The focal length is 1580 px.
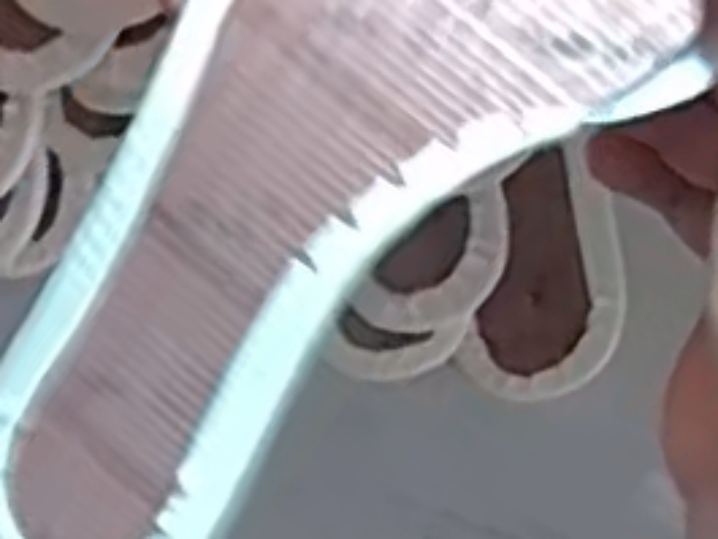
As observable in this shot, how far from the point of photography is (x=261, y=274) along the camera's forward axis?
29.6 cm

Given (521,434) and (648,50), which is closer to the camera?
(648,50)

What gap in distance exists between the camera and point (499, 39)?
277 millimetres

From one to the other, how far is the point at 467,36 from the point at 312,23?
2.8cm

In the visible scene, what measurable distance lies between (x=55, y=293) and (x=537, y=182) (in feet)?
0.583

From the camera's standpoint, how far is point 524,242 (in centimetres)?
45.3

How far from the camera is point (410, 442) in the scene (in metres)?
0.460

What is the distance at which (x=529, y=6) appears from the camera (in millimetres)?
277

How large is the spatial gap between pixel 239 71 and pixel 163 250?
38 millimetres

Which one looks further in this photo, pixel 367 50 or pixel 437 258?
pixel 437 258

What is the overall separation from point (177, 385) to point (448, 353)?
15.6 centimetres

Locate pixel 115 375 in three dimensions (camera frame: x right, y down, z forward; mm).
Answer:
(-47, 20, 315)

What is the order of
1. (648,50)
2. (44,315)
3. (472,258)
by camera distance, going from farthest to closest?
(472,258), (44,315), (648,50)

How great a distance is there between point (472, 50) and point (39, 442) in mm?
120

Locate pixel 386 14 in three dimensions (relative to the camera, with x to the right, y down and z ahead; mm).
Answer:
(5, -45, 281)

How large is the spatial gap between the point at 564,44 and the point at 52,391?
0.124 meters

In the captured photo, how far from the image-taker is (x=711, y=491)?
0.856 feet

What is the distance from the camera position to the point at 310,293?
294 mm

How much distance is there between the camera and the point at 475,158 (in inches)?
10.98

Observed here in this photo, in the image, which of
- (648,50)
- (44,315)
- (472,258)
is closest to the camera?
(648,50)

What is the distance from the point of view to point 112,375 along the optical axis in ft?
1.033

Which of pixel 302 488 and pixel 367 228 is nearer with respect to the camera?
pixel 367 228

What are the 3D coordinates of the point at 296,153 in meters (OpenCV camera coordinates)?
(-0.011, -0.021, 0.287)
